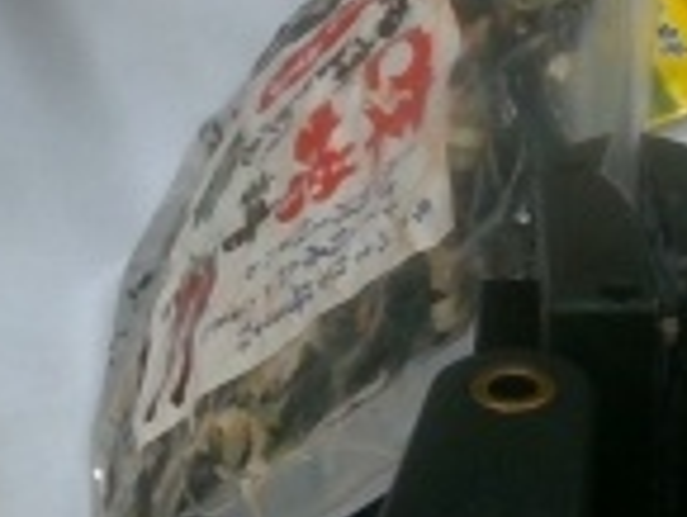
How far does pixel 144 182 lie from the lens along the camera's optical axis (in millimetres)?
353

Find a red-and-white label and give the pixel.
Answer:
(352, 206)

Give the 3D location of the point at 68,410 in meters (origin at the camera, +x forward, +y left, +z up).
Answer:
(0.314, 0.076, -0.042)

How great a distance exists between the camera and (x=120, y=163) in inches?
13.98

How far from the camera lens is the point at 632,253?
0.084 m

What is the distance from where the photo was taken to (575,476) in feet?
0.208

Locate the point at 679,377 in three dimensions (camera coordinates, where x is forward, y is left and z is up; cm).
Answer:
(7.7, -2.6, -0.9)

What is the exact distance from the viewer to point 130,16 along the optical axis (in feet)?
1.264

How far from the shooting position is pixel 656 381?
0.078 meters

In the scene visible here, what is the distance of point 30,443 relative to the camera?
0.309 meters

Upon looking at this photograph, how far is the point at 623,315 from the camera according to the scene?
3.01 inches
